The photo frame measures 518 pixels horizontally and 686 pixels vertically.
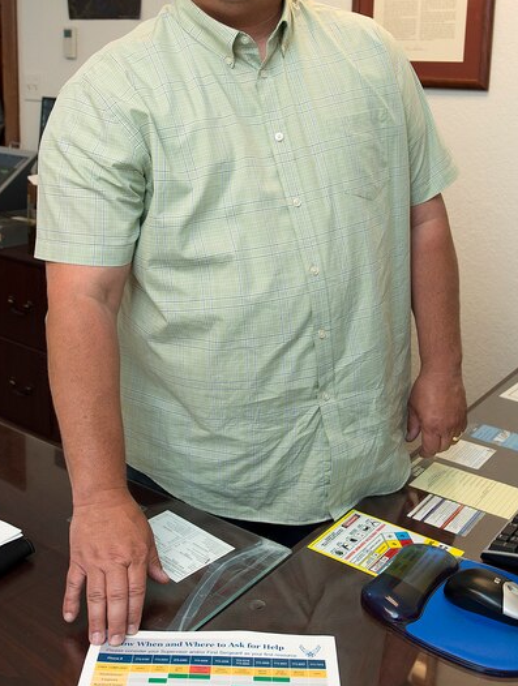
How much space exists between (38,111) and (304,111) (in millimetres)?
2775

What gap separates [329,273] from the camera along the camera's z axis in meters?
1.27

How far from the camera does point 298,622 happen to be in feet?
3.35

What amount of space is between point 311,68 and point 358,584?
80 centimetres

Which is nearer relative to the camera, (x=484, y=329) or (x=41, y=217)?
(x=41, y=217)

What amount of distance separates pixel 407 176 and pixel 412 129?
0.09m

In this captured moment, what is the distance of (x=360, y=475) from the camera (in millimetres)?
1335

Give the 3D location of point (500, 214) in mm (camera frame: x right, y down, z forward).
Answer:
(720, -384, 2456)

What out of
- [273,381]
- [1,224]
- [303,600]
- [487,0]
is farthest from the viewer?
[1,224]

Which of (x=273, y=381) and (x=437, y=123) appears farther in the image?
(x=437, y=123)

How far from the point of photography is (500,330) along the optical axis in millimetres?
2543

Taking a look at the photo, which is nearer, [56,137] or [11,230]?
[56,137]

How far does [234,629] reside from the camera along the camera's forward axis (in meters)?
1.00

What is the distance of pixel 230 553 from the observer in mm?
1172

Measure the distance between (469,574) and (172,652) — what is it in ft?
1.21

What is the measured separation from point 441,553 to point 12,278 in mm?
2297

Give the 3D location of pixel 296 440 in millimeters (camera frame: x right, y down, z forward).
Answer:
(59, 151, 1306)

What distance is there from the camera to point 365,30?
1414mm

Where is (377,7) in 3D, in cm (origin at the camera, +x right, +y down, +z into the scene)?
(37, -105, 254)

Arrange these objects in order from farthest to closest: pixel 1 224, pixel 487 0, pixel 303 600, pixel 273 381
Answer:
pixel 1 224, pixel 487 0, pixel 273 381, pixel 303 600

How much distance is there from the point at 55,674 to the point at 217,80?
86 centimetres

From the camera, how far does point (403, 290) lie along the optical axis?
144 cm

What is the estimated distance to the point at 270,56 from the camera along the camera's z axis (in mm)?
1320
